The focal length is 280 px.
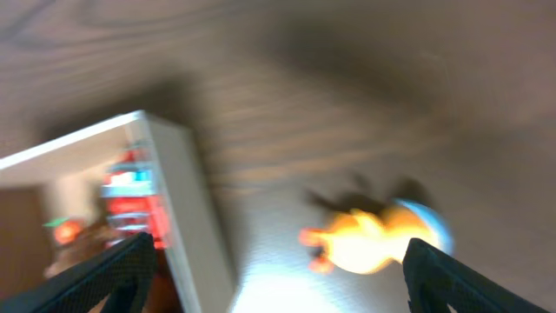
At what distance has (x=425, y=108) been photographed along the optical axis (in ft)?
0.944

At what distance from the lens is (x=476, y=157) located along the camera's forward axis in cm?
28.2

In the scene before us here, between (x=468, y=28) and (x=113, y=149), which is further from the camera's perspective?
(x=468, y=28)

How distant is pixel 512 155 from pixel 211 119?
1.017 ft

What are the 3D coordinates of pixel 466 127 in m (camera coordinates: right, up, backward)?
(0.194, 0.028, -0.284)

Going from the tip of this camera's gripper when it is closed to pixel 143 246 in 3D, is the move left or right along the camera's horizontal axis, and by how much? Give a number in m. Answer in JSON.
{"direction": "left", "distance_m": 0.043}

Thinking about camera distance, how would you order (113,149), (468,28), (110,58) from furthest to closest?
(110,58) → (468,28) → (113,149)

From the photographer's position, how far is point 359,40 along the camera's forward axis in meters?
0.296

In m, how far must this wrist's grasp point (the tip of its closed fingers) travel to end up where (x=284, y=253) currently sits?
0.207

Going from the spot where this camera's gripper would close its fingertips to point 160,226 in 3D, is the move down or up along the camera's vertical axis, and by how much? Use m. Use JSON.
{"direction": "down", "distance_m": 0.026}

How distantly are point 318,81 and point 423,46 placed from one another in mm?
114

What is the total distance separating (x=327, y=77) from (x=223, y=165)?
143 mm

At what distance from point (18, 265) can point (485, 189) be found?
0.454 m

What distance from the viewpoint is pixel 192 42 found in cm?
31.0

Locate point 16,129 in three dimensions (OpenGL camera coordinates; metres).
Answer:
(-0.296, 0.029, -0.320)

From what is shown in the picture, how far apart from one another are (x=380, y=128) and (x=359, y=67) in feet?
0.221

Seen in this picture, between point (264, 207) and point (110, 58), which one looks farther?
point (110, 58)

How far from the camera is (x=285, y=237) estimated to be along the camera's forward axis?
0.957 feet

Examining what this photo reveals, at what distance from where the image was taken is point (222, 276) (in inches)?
10.48

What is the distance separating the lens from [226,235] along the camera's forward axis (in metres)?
0.296

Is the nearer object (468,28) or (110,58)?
(468,28)

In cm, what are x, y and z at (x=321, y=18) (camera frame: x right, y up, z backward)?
(5.0, 14.6, -30.0)

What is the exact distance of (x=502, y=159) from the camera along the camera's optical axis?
280 millimetres

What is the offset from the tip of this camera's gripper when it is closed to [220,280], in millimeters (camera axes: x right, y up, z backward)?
(-50, -80, -163)

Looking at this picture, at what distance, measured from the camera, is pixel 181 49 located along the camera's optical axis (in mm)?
310

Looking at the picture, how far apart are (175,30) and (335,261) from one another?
0.294 metres

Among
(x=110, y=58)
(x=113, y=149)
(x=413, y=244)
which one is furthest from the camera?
(x=110, y=58)
